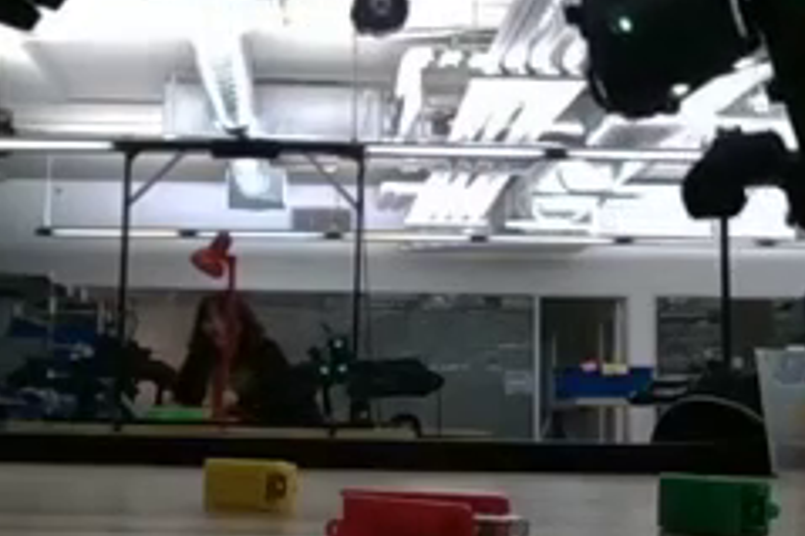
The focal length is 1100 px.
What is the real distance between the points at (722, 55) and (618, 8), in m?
0.060
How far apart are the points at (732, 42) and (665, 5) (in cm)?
3.9
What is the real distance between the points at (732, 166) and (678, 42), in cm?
9.5
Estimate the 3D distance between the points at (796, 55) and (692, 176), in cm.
10.1
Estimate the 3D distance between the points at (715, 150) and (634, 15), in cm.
12.0
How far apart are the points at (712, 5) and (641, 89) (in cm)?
5.1
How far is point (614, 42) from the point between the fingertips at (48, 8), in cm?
27.7
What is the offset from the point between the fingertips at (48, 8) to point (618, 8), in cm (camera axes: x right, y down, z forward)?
27.9, -0.7, 2.6
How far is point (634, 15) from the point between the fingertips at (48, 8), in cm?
28.6
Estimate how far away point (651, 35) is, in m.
0.538
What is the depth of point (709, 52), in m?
0.532
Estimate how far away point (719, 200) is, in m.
0.597
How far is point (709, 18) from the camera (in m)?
0.524
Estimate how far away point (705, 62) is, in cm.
53.7
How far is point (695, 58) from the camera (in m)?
0.536
